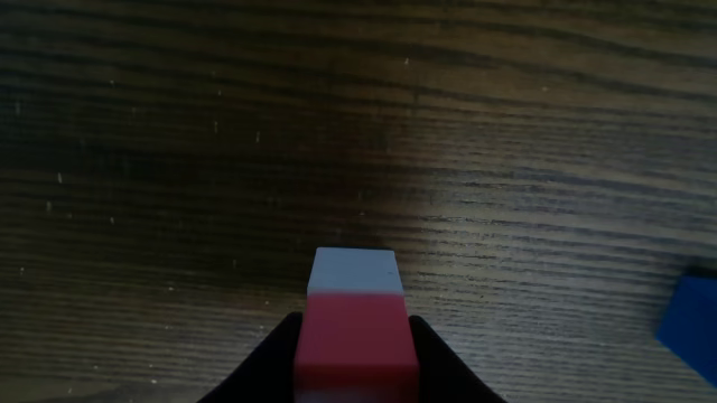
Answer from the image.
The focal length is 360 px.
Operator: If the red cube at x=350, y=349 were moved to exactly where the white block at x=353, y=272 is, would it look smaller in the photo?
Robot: yes
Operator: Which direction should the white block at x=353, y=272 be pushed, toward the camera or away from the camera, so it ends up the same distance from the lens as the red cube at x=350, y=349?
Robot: toward the camera
